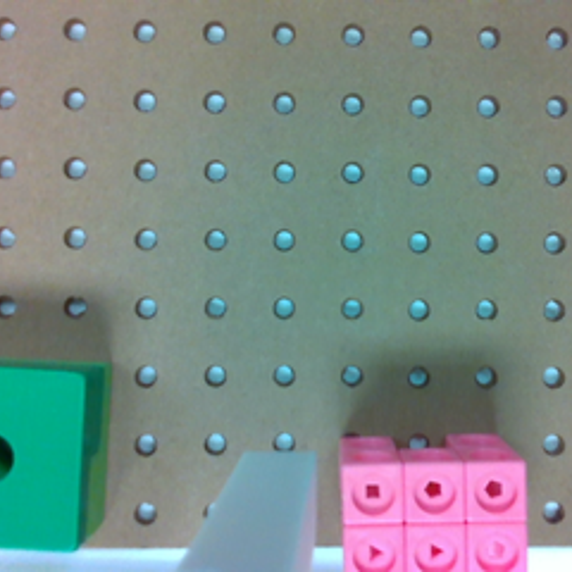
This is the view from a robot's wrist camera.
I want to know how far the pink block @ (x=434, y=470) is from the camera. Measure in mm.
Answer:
234
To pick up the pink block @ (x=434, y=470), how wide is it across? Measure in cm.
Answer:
1.8
